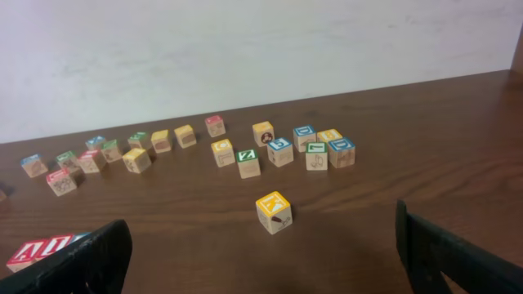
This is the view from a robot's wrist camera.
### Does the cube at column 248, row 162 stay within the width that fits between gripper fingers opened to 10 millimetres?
no

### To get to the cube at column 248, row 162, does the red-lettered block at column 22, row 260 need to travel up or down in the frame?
up

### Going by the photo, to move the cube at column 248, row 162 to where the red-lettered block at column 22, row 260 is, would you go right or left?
left

